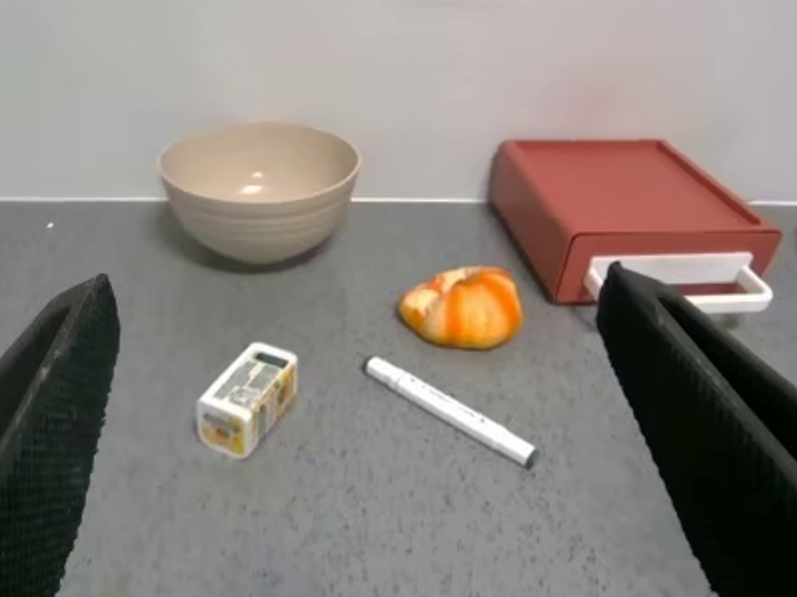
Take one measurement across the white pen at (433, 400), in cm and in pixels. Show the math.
Real size ≈ 14.6 cm
Opposite edges: (366, 361), (534, 459)
Size in the image = √((534 − 366)² + (459 − 361)²) = 194 px
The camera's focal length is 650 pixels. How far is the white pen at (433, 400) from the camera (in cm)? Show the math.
Distance from the camera = focal length × real size / size in the image = 650 × 14.6 / 194 = 48.9 cm
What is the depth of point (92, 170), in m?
0.758
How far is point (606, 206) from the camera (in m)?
0.616
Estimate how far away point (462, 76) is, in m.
0.703
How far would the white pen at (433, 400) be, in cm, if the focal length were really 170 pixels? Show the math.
Distance from the camera = focal length × real size / size in the image = 170 × 14.6 / 194 = 12.8 cm
